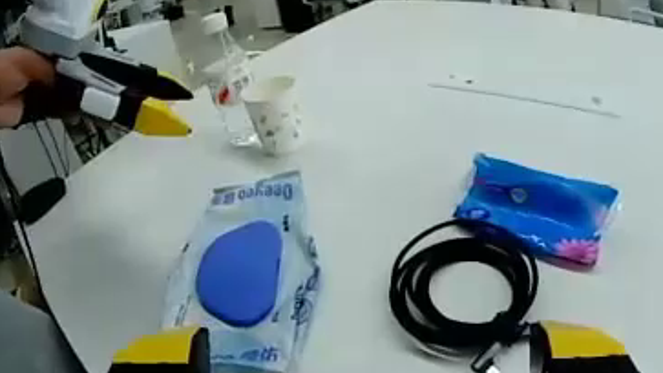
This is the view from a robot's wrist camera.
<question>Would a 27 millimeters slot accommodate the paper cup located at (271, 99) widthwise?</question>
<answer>no</answer>
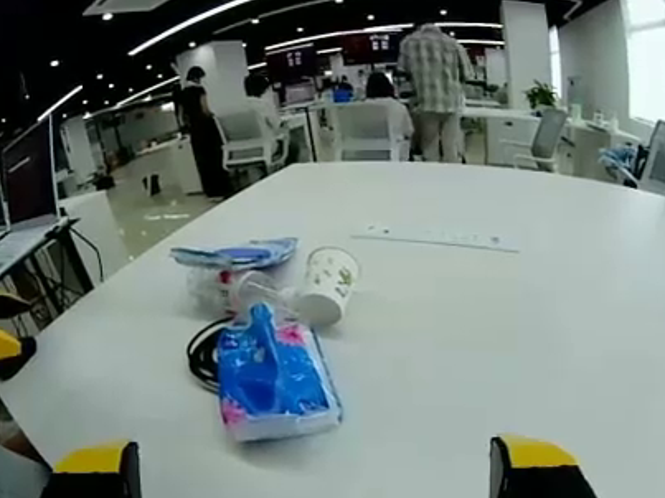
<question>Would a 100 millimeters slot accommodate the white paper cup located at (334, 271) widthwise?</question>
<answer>yes</answer>
